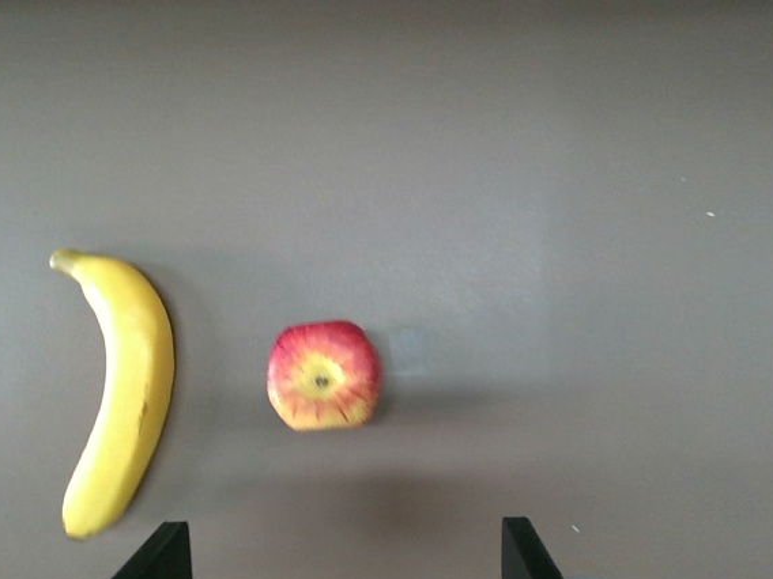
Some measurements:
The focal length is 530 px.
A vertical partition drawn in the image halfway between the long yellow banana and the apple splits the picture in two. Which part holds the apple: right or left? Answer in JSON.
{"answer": "right"}

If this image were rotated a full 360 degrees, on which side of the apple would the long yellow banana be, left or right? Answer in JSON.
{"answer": "left"}

